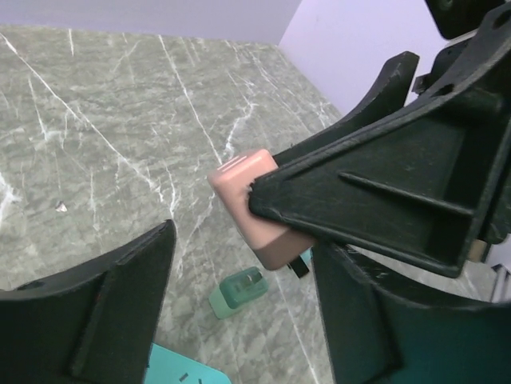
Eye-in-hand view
Prompt: To pick up the small green plug at (237, 292), how wide is it across in centimetres? A rough figure will do.
Response: 3

Prompt: how long the small green plug at (237, 292) in real life
(in centimetres) A rough figure will do.
Response: 6

Prompt: Who is nearer to the camera, the small green plug at (237, 292) or the pink plug at (254, 227)?
Response: pink plug

Prompt: Measure how far the pink plug at (254, 227) and the small green plug at (237, 292) are from each other. (in centimetres) A rough figure will do.
Response: 17

